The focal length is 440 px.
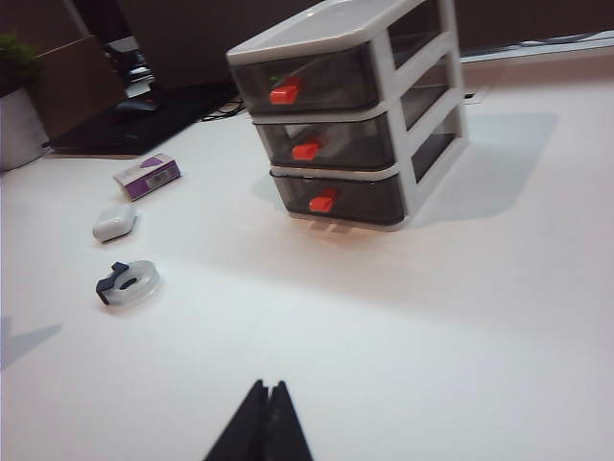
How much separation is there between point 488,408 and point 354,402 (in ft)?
0.230

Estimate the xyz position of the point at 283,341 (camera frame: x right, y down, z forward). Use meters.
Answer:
(-0.020, 0.077, 0.299)

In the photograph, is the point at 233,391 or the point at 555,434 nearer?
the point at 555,434

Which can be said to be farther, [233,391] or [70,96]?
[70,96]

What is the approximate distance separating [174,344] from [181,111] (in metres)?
0.598

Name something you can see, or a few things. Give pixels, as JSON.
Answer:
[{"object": "clear tape ring", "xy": [129, 282]}]

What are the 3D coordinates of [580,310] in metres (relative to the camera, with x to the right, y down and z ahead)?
(0.154, 0.047, 0.252)

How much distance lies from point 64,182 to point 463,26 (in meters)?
0.672

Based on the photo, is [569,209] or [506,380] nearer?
[506,380]

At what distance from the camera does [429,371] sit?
0.248 meters

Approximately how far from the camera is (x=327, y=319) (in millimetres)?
304

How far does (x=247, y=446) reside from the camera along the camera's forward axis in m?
0.078

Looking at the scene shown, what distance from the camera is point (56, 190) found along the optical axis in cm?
71.6

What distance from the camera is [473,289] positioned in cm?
28.8

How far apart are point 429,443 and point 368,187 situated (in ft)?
0.622

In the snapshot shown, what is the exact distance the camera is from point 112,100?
110.0 cm

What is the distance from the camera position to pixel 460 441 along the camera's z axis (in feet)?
0.697

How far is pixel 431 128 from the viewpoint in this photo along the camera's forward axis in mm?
375
